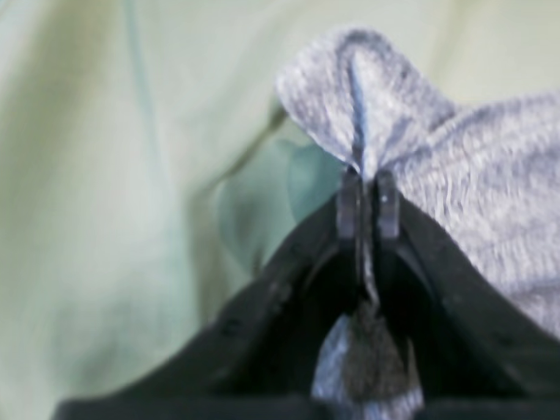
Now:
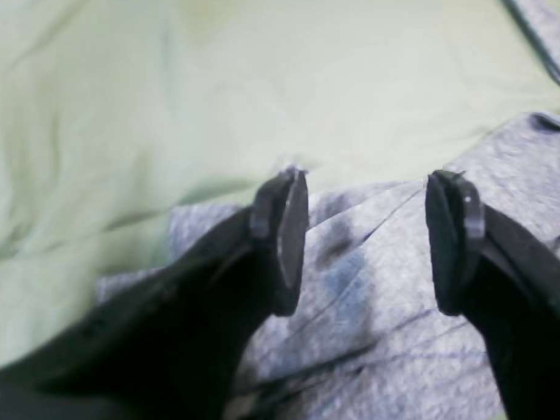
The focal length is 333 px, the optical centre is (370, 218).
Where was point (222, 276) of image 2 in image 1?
on the gripper
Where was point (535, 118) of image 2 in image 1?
out of view
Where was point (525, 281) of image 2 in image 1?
on the gripper
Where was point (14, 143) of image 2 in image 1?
[207, 306]
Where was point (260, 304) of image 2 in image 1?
on the gripper
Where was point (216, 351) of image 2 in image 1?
on the gripper
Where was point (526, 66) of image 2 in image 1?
out of view
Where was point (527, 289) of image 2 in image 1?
on the gripper
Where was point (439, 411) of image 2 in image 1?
out of view
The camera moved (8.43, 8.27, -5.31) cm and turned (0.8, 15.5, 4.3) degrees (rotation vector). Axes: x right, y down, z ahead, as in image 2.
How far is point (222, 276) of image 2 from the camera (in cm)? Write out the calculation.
In image 1: it moves with the camera, so can't triangulate
Estimated depth: about 7.3 cm
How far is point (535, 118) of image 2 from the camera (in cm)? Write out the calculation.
In image 1: out of view, so can't triangulate
Estimated depth: about 28.5 cm
